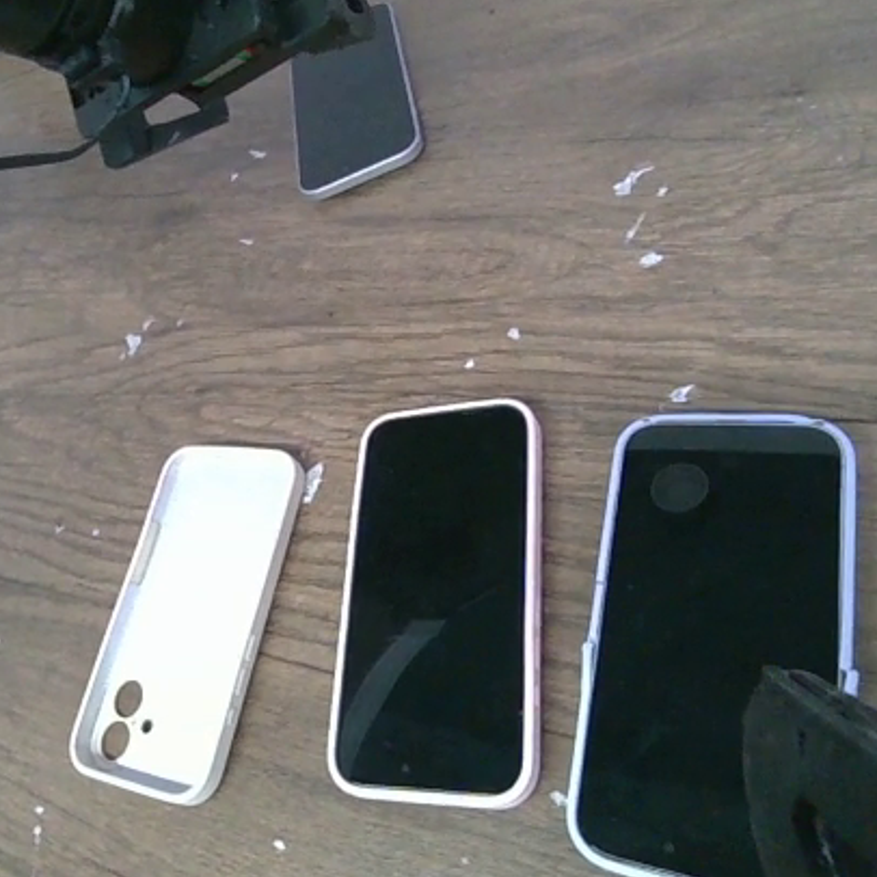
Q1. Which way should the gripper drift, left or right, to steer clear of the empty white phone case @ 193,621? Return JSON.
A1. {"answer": "right"}

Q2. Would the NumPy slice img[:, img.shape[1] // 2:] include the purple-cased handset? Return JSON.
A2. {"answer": "yes"}

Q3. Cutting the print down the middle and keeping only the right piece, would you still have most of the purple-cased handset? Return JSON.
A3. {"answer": "yes"}

